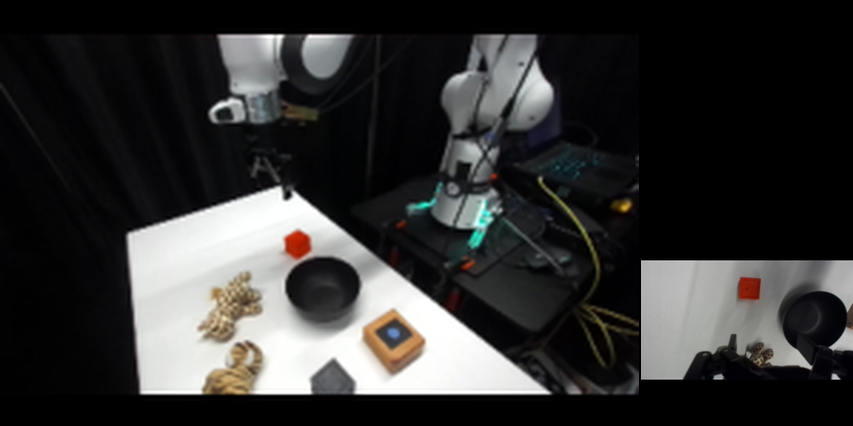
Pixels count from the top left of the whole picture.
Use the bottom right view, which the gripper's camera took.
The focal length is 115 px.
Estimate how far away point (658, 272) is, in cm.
33.9
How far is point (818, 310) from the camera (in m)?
0.364
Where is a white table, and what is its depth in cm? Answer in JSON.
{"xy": [684, 309], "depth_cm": 36.7}
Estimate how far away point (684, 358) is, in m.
0.412
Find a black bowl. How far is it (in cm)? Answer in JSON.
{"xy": [814, 318], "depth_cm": 37.1}
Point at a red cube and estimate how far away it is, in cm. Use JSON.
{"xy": [749, 288], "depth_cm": 30.5}
